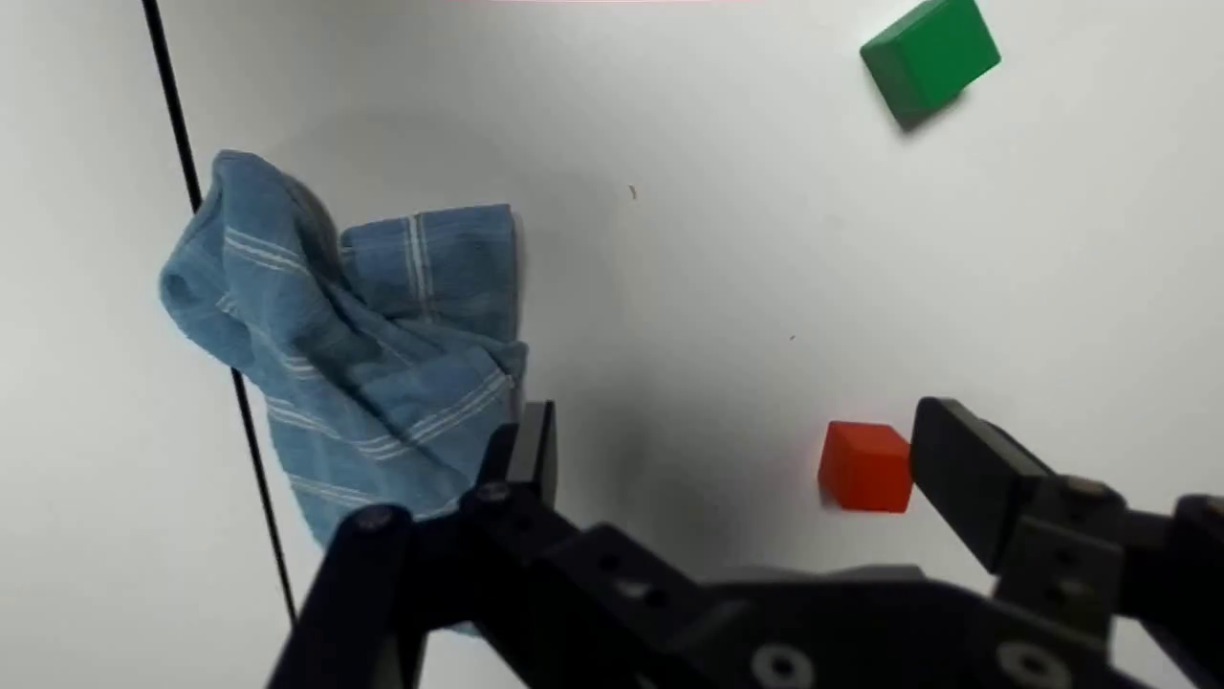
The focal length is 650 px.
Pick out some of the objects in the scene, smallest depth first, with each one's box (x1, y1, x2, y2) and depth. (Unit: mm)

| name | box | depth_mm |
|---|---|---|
| green block | [861, 0, 1001, 124] | 388 |
| blue striped cloth | [160, 151, 527, 545] | 424 |
| red cube | [818, 421, 912, 513] | 464 |

